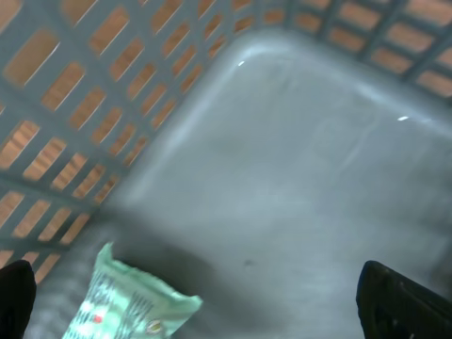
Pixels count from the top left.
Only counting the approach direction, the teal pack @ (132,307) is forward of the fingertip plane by 8cm.
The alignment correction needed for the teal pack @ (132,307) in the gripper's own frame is 4cm to the left and 10cm down.
